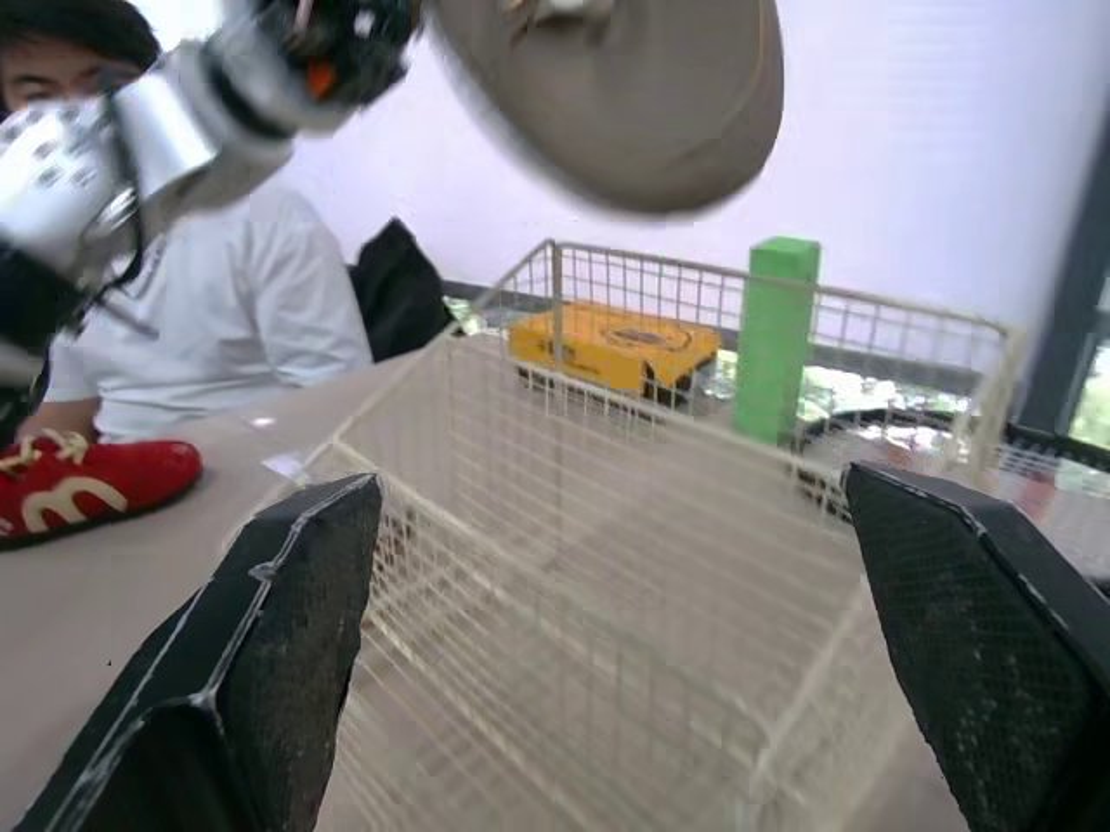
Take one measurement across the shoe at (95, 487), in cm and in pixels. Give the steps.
Real span: about 6.5 cm
Edges: (82, 438), (105, 521)
Span in pixels = sqrt((105 - 82)^2 + (521 - 438)^2) = 86 px
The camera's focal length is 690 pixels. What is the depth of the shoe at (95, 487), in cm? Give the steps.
Distance from the camera = focal length * real span / span in pixels = 690 * 6.5 / 86 = 52.2 cm
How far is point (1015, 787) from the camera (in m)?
0.065
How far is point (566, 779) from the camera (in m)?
0.300
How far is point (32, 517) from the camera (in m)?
0.486
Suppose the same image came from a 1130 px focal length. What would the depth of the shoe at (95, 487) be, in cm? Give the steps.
Distance from the camera = focal length * real span / span in pixels = 1130 * 6.5 / 86 = 85.4 cm
